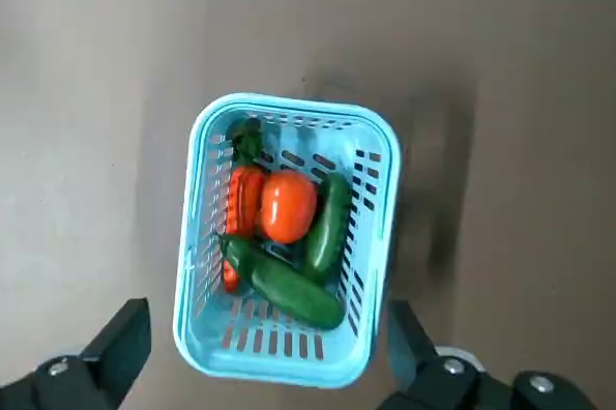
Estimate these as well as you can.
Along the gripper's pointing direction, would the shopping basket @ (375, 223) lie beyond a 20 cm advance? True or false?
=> true
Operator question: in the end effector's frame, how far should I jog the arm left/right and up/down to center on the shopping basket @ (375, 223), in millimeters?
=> 89 mm right and 33 mm down
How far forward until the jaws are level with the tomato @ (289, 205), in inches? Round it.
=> around 12 in
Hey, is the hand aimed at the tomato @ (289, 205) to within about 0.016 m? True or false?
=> false
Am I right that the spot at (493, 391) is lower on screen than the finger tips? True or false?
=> true
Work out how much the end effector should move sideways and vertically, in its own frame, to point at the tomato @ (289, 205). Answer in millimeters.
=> 3 mm right and 29 mm down
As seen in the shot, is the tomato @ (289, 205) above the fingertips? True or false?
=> true
